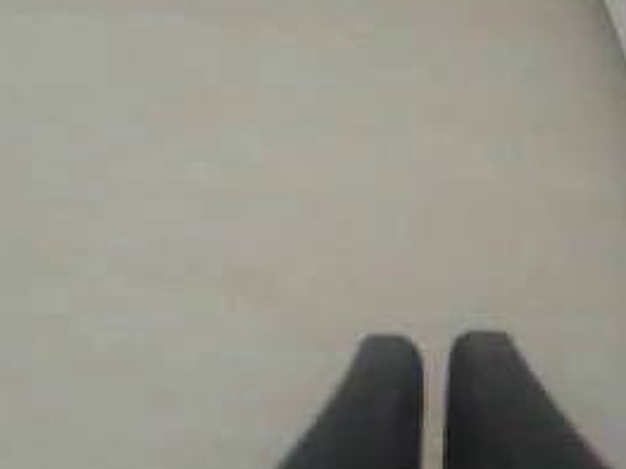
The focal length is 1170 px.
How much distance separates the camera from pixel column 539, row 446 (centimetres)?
9.1
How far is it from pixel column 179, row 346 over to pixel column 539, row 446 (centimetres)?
33.3
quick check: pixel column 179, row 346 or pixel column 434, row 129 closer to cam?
pixel column 179, row 346
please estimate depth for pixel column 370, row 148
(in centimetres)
51.6
